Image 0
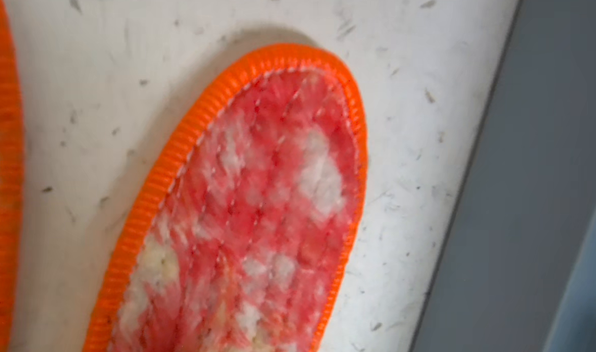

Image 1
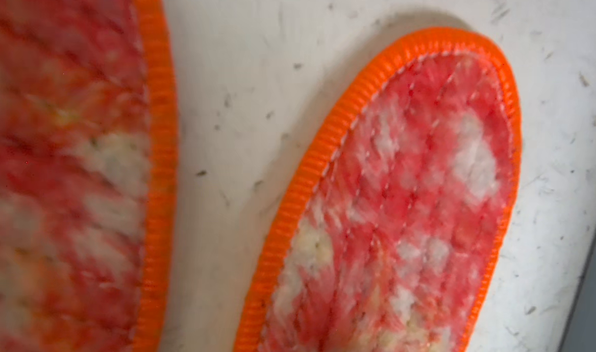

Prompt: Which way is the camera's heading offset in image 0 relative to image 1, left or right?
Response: right

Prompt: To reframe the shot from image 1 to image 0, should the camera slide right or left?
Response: right

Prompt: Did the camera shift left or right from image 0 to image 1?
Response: left

